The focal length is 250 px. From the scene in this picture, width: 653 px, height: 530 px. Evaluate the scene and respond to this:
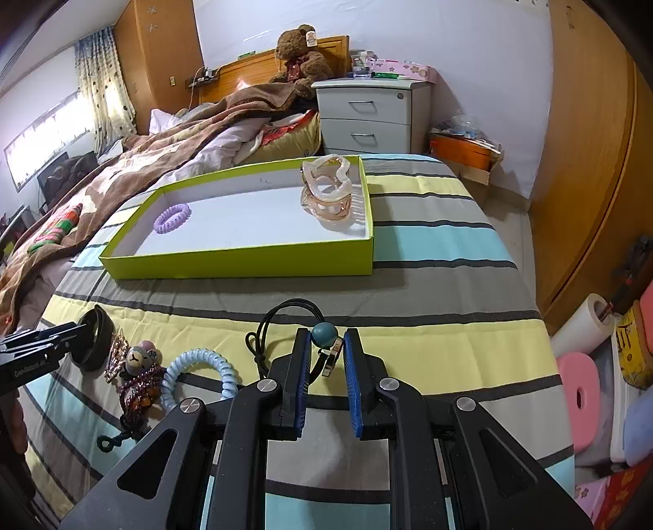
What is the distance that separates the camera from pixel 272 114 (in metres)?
0.883

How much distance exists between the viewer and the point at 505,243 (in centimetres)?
87.9

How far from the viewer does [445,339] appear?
13.7cm

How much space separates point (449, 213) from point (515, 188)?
1.259 metres

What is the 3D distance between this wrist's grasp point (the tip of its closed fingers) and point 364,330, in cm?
3.1

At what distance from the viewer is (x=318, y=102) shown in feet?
2.791

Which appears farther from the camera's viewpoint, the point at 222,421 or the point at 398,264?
the point at 398,264

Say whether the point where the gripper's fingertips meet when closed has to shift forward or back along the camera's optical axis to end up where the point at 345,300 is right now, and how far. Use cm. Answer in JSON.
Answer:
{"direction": "forward", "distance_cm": 3.7}

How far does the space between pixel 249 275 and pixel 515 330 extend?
19.7 centimetres

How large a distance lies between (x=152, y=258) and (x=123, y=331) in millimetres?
71

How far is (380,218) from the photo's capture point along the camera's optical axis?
22.5 cm

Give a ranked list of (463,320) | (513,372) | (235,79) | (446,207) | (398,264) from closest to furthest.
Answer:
(513,372) < (463,320) < (398,264) < (446,207) < (235,79)

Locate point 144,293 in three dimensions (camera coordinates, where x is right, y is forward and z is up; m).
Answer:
(-0.169, 0.191, -0.018)

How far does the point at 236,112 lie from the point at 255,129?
0.357 ft

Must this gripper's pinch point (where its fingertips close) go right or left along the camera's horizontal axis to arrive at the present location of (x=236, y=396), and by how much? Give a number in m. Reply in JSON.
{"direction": "left", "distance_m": 0.030}

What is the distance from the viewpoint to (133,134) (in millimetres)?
1701

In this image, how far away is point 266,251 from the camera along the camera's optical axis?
164 mm

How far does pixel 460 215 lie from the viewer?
0.217 m

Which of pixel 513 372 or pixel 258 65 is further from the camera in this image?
pixel 258 65

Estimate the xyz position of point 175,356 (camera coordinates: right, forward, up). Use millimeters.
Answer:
(-104, 146, -58)

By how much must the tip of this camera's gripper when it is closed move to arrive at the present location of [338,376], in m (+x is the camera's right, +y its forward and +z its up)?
(0.007, 0.002, -0.020)

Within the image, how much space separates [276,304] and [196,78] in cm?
231.0

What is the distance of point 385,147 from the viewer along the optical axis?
2.858 ft

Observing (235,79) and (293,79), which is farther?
(235,79)

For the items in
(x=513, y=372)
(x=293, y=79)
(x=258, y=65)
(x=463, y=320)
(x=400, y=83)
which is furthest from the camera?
(x=258, y=65)

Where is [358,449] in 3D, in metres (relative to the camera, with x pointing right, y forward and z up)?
(0.016, 0.102, -0.087)

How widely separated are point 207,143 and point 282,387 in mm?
850
